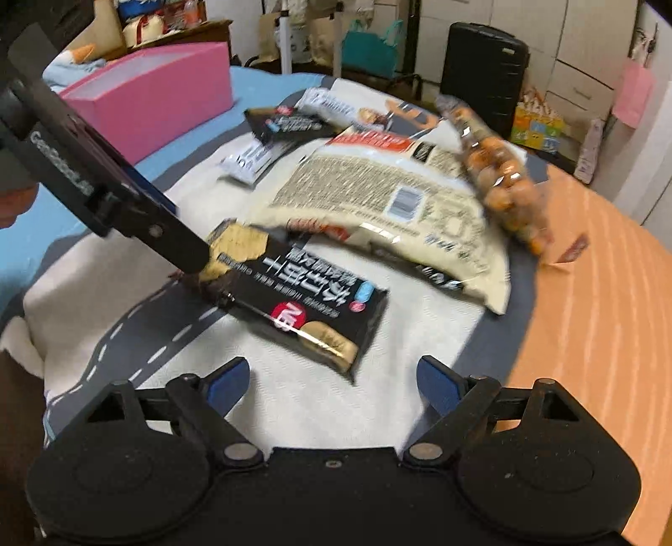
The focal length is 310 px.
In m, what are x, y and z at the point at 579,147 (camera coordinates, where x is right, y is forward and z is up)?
(1.230, 1.071, 0.721)

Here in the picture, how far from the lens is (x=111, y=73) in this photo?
1.195ft

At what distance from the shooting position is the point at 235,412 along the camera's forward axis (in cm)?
13.7

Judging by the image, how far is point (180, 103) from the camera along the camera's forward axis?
31.1cm

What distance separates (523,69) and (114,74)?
1415mm

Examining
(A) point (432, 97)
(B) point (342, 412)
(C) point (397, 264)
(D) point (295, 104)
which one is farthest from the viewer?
(A) point (432, 97)

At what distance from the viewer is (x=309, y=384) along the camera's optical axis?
0.481 ft

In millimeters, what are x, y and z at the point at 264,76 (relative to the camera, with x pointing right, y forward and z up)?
(-129, 484, 410)

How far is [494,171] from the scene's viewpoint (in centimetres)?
17.2

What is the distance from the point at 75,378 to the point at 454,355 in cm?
22.3

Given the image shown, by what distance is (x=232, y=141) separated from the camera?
0.309m

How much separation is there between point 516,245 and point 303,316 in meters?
0.159

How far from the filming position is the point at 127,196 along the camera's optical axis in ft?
0.295

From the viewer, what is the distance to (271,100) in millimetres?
394

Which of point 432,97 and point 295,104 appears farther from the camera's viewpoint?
point 432,97

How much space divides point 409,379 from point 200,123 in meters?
0.409

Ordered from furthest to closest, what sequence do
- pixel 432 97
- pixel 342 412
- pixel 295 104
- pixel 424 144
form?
pixel 432 97 → pixel 295 104 → pixel 424 144 → pixel 342 412

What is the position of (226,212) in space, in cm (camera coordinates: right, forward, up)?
(-8.3, 23.0, 6.2)

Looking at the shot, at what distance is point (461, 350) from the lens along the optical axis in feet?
0.509

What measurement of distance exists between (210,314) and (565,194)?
35.6cm

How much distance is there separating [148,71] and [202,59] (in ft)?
0.257

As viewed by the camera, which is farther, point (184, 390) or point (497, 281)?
point (497, 281)

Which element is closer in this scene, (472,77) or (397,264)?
(397,264)
